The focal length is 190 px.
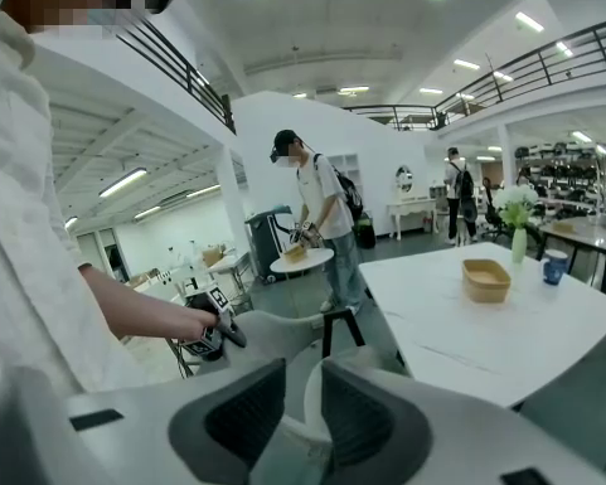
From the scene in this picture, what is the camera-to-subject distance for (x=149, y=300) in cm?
29.8

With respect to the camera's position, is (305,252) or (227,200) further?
(227,200)

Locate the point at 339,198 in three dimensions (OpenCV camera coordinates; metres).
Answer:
(0.282, -0.346, 1.461)

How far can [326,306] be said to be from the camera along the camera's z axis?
5.797 feet

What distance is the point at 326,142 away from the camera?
3660 millimetres

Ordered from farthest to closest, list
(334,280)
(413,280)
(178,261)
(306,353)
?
(178,261)
(334,280)
(306,353)
(413,280)

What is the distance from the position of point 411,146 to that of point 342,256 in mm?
3875

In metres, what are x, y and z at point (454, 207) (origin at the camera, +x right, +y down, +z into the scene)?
(2.600, -0.681, 2.779)

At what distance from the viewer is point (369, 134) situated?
3.70 m

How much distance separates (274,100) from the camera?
3493 millimetres

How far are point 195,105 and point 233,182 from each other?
4.415 ft

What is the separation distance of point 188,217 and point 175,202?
1.899 ft

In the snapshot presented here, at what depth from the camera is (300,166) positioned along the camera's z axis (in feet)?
4.89

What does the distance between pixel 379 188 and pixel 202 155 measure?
12.017 feet

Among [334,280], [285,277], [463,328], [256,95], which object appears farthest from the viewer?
[256,95]

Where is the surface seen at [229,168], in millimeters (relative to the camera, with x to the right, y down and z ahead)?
(-1260, -1309, 3142)

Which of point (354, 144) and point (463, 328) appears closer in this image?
point (463, 328)

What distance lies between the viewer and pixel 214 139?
2726 mm

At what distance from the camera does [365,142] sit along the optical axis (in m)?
3.71

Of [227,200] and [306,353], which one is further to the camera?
[227,200]

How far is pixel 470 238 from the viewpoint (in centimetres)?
271.4

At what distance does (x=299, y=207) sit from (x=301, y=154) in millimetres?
2401

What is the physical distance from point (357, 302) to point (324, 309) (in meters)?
0.33
